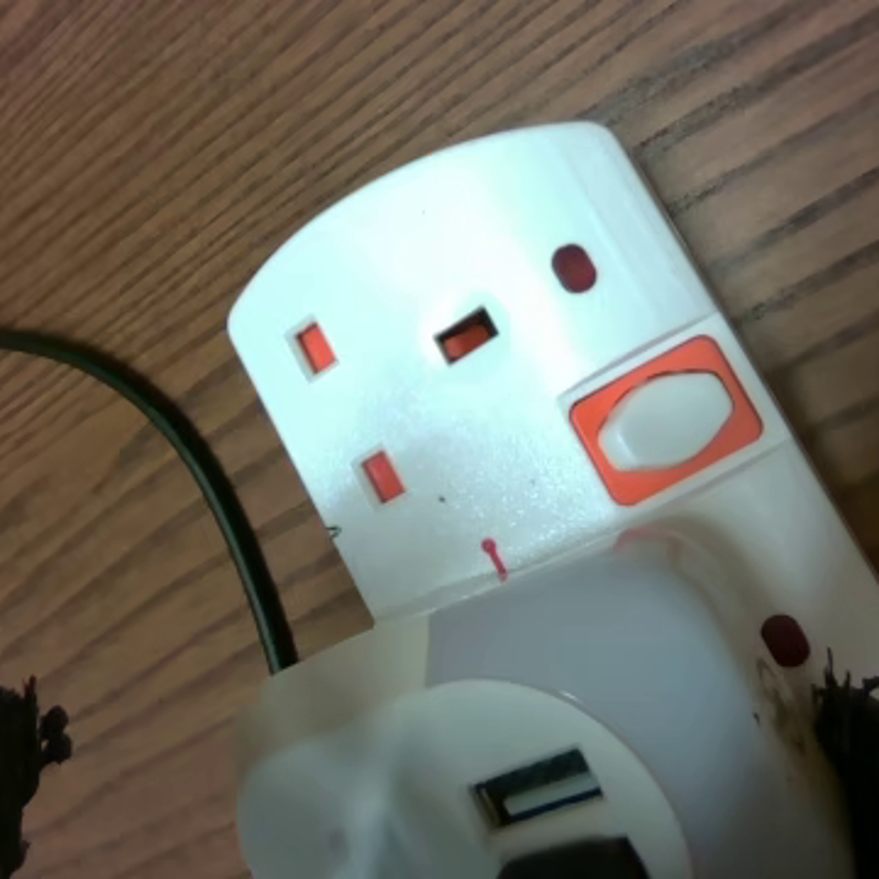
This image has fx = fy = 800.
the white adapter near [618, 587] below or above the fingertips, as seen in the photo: Above.
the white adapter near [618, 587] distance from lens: 8cm.
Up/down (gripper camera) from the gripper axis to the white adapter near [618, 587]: Up.
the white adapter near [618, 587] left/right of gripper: Right.
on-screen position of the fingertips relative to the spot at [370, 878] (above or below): Above.
